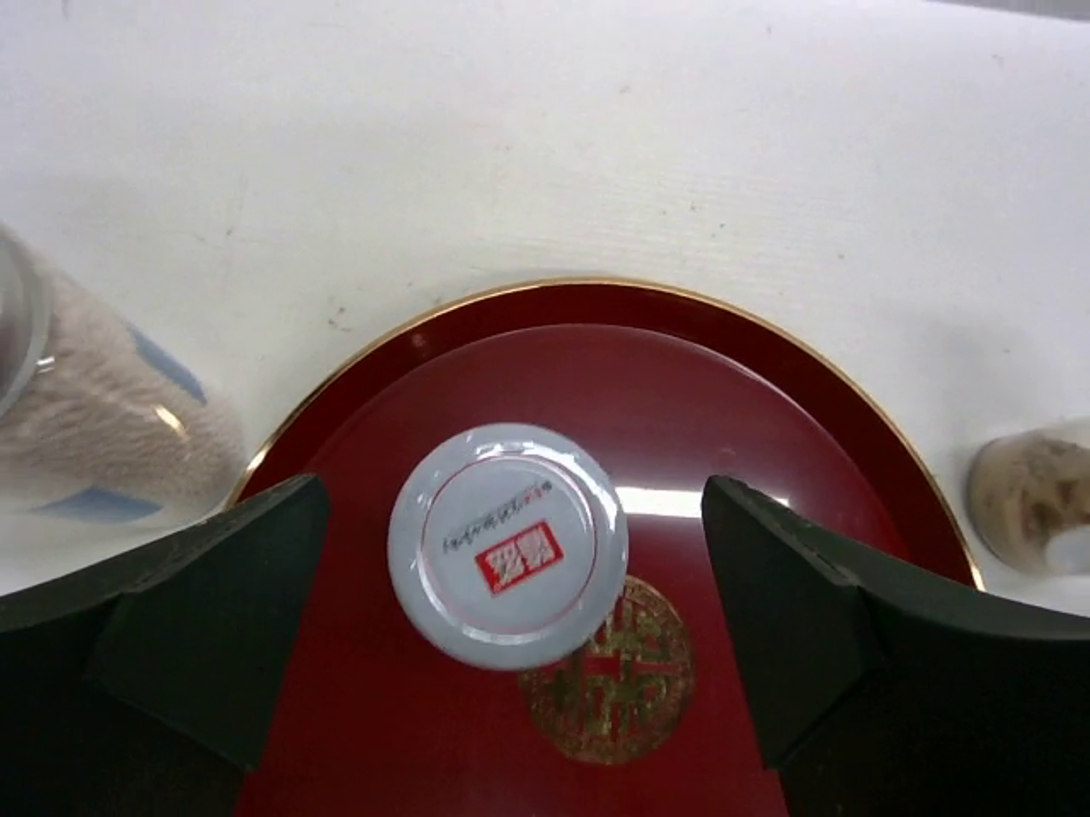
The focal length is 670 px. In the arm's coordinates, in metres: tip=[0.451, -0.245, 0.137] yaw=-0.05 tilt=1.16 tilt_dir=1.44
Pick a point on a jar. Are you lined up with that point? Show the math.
Jar: at (1027, 497)
Spot straight below the gripper: (499, 504)
Offset right in the image ≈ 0.225 m
Offset up in the image ≈ 0.016 m
Image right, in the arm's axes = (cos(yaw), sin(yaw)) = (cos(-0.05), sin(-0.05)) = (0.999, -0.050)
Image up, in the arm's axes = (-sin(yaw), cos(yaw)) = (0.050, 0.999)
Move = offset right * image right + offset up * image up = 0.225 * (0.999, -0.050) + 0.016 * (0.050, 0.999) = (0.226, 0.005) m
New position = tip + move = (0.451, -0.245) + (0.226, 0.005) = (0.677, -0.240) m
Distance to move = sqrt(0.226^2 + 0.005^2) = 0.226 m
Lined up (within 0.02 m)? 0.226 >= 0.02, so no
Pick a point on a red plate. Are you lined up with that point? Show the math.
Red plate: at (678, 390)
Spot straight below the gripper: (499, 504)
Offset right in the image ≈ 0.089 m
Offset up in the image ≈ 0.065 m
Image right, in the arm's axes = (cos(yaw), sin(yaw)) = (cos(-0.05), sin(-0.05)) = (0.999, -0.050)
Image up, in the arm's axes = (-sin(yaw), cos(yaw)) = (0.050, 0.999)
Move = offset right * image right + offset up * image up = 0.089 * (0.999, -0.050) + 0.065 * (0.050, 0.999) = (0.092, 0.060) m
New position = tip + move = (0.451, -0.245) + (0.092, 0.060) = (0.543, -0.185) m
Distance to move = sqrt(0.092^2 + 0.060^2) = 0.110 m
Lined up (within 0.02 m)? 0.110 >= 0.02, so no
